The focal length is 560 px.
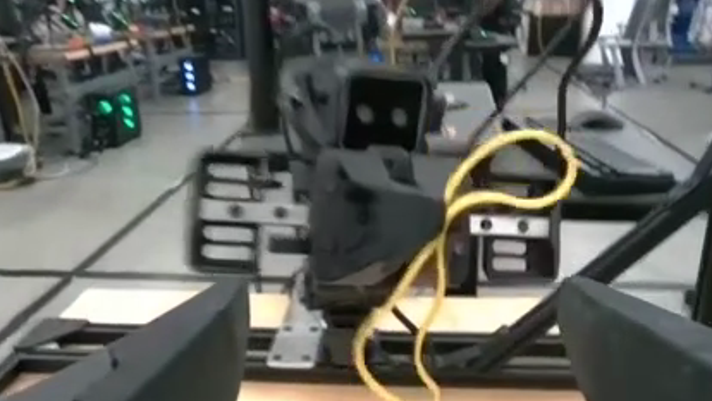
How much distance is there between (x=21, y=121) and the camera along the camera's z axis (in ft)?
13.607

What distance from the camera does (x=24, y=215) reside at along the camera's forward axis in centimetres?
332.8

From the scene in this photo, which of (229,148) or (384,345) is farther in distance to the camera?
(384,345)

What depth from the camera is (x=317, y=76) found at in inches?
13.82

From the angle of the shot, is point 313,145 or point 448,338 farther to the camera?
point 448,338

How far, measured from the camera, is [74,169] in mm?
4139

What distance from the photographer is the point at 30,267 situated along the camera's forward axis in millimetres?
2708

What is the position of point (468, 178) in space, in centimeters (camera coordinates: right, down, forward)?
(5.1, -1.0, 25.3)

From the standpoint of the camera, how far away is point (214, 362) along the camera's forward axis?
8.6 centimetres

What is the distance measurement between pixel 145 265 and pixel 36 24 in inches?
115.88

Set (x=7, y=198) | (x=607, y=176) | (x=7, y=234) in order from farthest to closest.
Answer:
(x=7, y=198) > (x=7, y=234) > (x=607, y=176)

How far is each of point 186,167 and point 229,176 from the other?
405.5 centimetres

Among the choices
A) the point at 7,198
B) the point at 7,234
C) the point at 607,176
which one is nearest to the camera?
the point at 607,176

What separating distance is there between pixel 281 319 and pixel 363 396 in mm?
165

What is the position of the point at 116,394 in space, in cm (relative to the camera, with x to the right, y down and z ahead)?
(-2.7, 2.2, 6.2)

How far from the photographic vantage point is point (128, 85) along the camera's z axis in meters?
4.992

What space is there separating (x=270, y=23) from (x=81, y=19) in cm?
470.5

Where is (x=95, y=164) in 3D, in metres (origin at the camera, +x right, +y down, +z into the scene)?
(-2.002, -0.278, 4.267)

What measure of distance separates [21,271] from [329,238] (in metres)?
2.928

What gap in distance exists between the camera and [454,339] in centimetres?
61.0

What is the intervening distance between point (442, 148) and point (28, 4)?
5.252 meters

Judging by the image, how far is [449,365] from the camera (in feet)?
1.855

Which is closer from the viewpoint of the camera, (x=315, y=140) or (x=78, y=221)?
(x=315, y=140)
